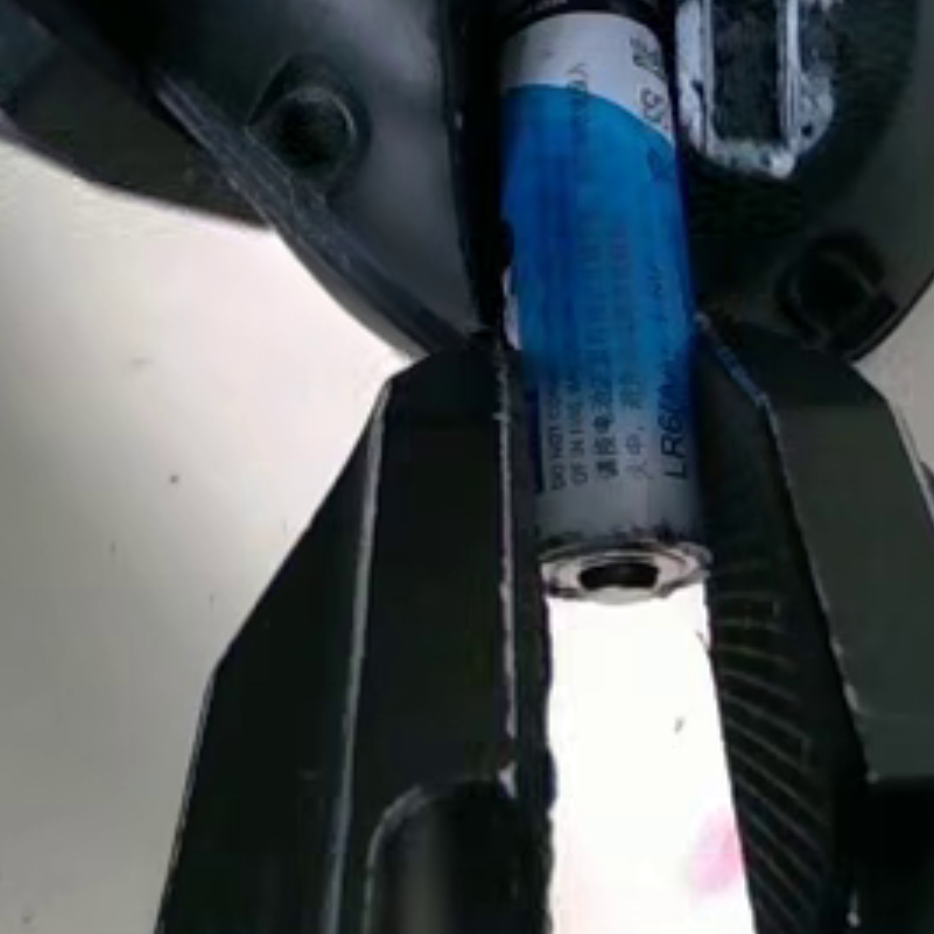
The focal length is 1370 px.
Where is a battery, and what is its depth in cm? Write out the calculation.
Pixel: (599, 320)
Endpoints: (507, 287), (688, 269)
Size in pixels = sqrt((688 - 507)^2 + (287 - 269)^2) = 182 px
True size ≈ 1.3 cm
Depth = focal length * true size / size in pixels = 1370 * 1.3 / 182 = 9.8 cm
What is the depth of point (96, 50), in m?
0.103
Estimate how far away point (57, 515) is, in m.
0.134
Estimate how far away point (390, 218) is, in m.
0.102
